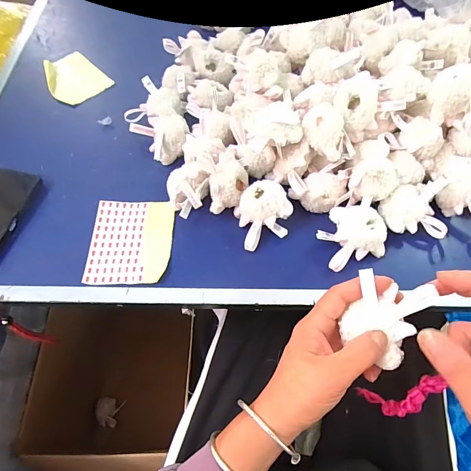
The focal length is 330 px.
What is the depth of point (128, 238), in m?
0.417
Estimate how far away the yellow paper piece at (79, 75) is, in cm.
56.2
